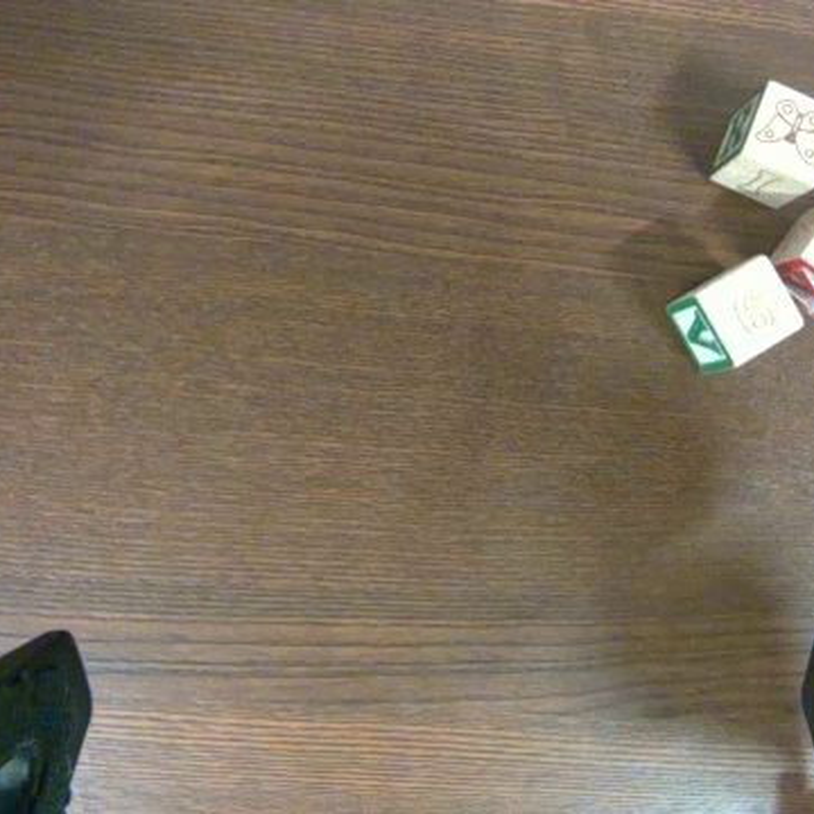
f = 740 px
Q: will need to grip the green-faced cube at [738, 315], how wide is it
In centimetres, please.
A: The physical width of the green-faced cube at [738, 315] comes out to 3.9 cm.
